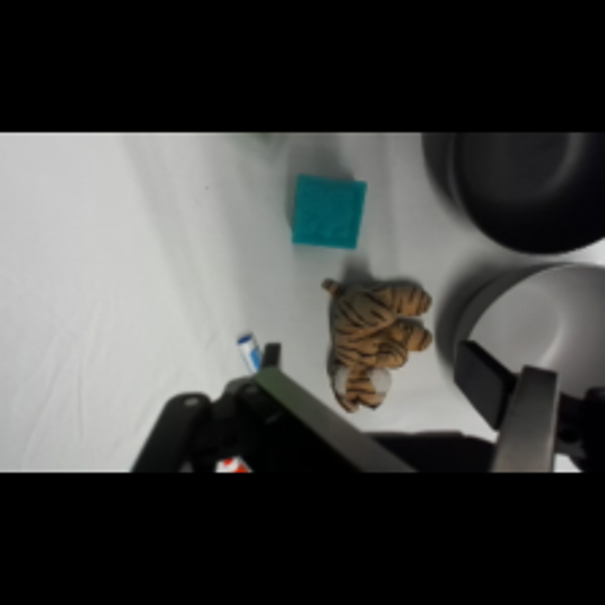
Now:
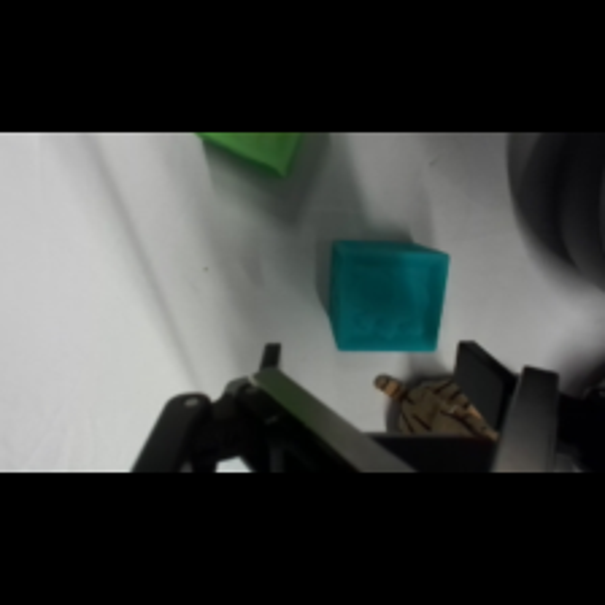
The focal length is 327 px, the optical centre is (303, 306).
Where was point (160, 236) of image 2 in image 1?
[175, 160]
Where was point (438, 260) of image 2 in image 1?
[360, 187]
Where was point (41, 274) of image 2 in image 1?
[86, 182]
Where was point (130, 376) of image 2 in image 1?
[147, 265]
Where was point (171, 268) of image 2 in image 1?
[181, 185]
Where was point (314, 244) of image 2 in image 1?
[284, 176]
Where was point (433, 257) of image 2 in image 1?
[356, 185]
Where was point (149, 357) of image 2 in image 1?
[162, 252]
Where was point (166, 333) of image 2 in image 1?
[174, 234]
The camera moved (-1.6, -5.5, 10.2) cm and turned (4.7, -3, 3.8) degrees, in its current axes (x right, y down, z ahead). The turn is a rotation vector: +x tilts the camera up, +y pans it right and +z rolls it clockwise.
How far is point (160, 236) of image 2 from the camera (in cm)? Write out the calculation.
Match in image 1: (175, 160)
Lens distortion: small
With the camera's turn undone = (175, 160) rotated by (-4.7, 3, -3.8) degrees = (190, 201)
Parallax in y = 201 - 236 = -35 px
Pixels from centre = 201 - 306 = -105 px
Depth = (focal length × move down - pixels from centre × move ahead) / parallax = (327 × (-5.5) - (-105) × 10.2) / (-35) = (-1798.5 - (-1071)) / (-35) = -727.5 / (-35) = 20.8 cm
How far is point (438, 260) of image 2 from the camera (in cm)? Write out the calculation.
Match in image 1: (360, 187)
Lens distortion: small
With the camera's turn undone = (360, 187) rotated by (-4.7, 3, -3.8) degrees = (369, 212)
Parallax in x = 369 - 438 = -69 px
Pixels from centre = 369 - 303 = 66 px
Depth = (focal length × move right - pixels from centre × move ahead) / parallax = (327 × (-1.6) - 66 × 10.2) / (-69) = (-523.2 - 673.2) / (-69) = -1196.4 / (-69) = 17.3 cm
